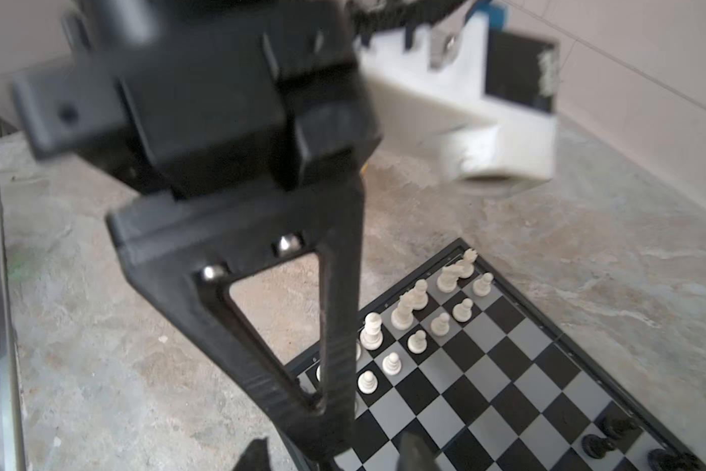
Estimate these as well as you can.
- To slide the black pawn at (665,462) away from the centre of the photo, which side of it should you push on, left or right?
- left
- A stop to keep the black pawn from being shoved away by the gripper should go on which side of the black pawn, right or left, in the camera's view?
- right
